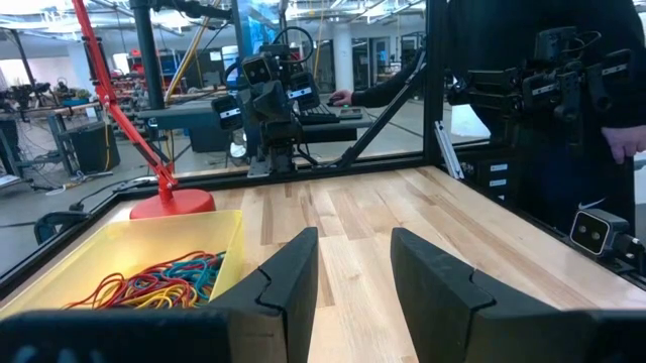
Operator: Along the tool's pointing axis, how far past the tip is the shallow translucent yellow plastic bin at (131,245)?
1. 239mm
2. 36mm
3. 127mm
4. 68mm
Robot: 1. 239mm
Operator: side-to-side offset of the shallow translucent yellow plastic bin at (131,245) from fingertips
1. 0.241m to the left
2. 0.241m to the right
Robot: 1. 0.241m to the left
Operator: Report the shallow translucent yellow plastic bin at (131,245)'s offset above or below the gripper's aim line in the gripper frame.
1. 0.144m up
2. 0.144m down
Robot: 2. 0.144m down
